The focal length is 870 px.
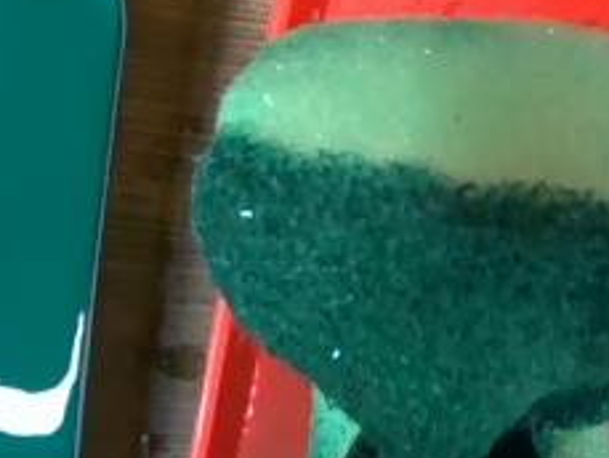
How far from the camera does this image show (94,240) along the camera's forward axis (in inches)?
9.40

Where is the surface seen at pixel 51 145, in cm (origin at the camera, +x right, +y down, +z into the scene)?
(-6.2, -2.2, 22.9)

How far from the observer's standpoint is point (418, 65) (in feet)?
0.238

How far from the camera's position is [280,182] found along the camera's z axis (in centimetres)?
7.2

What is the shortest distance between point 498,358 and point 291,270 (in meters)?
0.019

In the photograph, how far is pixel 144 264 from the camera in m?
0.244

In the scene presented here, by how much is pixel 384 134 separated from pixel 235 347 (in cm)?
17.6

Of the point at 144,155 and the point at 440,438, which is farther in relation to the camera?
the point at 144,155

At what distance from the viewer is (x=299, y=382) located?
0.838 ft

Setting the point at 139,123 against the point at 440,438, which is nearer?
the point at 440,438

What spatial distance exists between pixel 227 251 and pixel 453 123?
2.3cm

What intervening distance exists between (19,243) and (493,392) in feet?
0.616

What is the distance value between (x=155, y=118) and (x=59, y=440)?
9.6cm

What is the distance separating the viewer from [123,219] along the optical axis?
0.239 m

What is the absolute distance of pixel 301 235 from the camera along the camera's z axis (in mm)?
72

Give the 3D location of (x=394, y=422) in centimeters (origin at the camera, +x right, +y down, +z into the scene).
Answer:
(0.8, 1.7, 7.6)

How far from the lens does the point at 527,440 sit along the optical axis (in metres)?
0.082

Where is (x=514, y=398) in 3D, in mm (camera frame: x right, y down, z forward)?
(18, 15, 74)

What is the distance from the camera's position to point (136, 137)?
0.231m

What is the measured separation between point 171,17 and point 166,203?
4.9 centimetres
